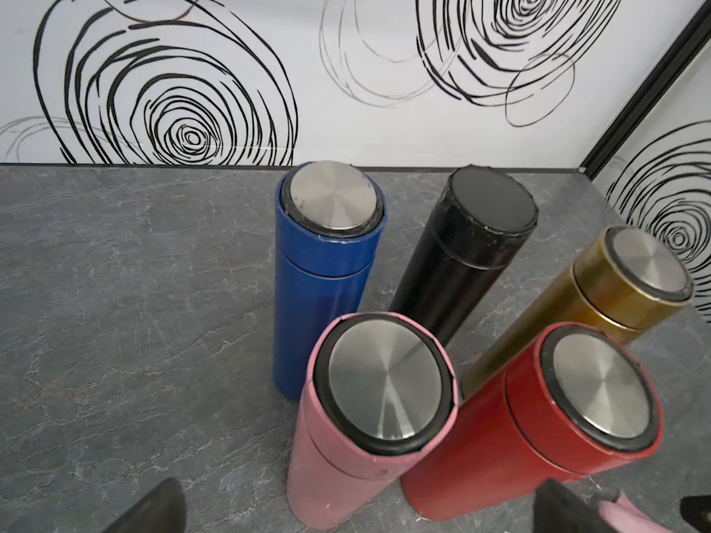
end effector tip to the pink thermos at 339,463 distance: 56 millimetres
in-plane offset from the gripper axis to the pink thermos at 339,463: 9 millimetres left, then 39 millimetres down
